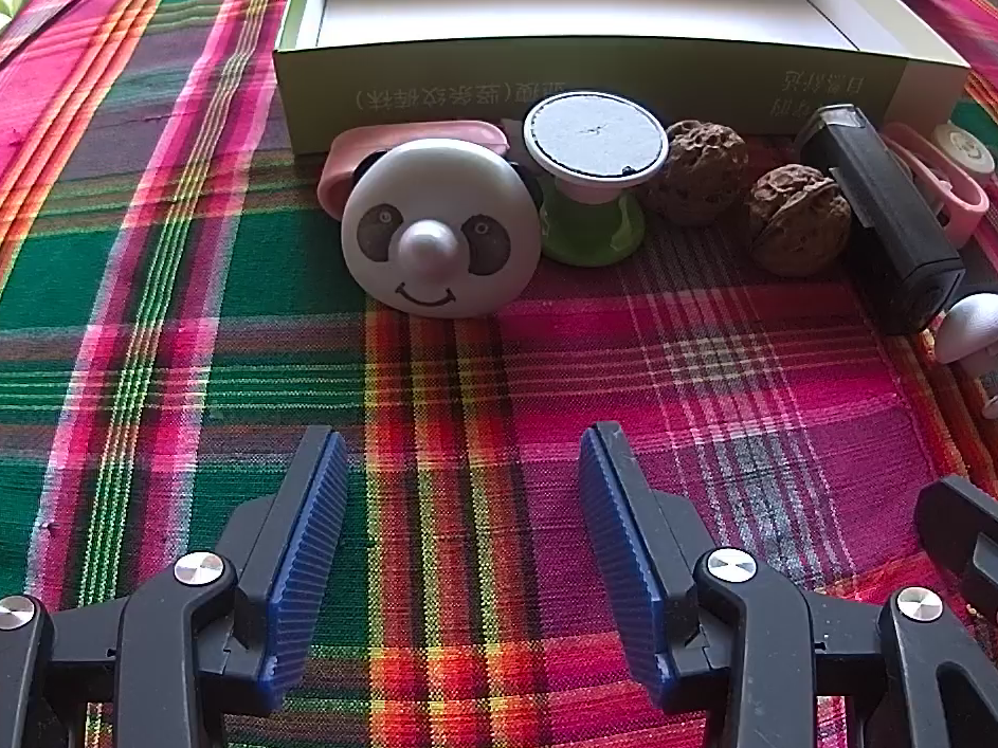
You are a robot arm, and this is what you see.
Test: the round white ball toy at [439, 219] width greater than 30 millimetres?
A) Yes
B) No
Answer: A) Yes
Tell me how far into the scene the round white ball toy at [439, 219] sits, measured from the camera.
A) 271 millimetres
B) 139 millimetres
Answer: B) 139 millimetres
